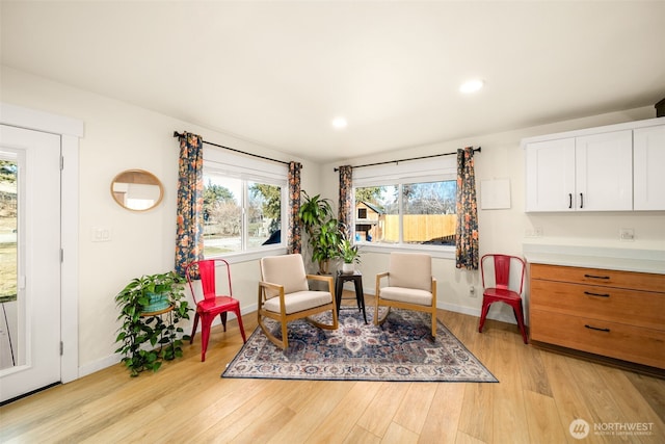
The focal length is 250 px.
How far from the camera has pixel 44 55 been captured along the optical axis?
66.9 inches

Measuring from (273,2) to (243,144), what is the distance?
93.0 inches

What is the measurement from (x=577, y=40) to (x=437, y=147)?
209cm

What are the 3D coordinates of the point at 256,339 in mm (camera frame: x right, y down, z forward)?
(-838, 1289, 2729)

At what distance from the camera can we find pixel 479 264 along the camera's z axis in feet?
11.0

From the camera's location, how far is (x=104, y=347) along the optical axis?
2.25m

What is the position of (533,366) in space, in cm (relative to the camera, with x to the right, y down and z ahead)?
(178, 128, 221)

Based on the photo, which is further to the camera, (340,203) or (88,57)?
(340,203)

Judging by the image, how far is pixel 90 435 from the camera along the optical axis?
153 cm

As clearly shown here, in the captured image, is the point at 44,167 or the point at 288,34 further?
the point at 44,167

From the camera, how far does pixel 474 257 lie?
3.27m

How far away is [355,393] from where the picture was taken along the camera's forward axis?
1886 mm

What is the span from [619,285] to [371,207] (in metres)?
3.04

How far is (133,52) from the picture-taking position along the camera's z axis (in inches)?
66.0

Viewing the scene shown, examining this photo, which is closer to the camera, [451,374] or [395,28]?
[395,28]

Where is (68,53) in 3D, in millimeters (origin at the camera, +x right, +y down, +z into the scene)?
(-1788, -1138, 1681)

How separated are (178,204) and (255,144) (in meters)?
1.43

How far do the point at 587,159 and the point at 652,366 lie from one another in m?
1.90

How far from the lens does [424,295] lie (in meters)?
2.75

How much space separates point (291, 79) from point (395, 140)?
197 cm

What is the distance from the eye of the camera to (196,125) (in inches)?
116

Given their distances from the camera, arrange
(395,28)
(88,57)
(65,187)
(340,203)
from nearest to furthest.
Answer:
(395,28)
(88,57)
(65,187)
(340,203)

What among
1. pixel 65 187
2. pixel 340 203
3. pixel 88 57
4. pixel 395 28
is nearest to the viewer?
pixel 395 28
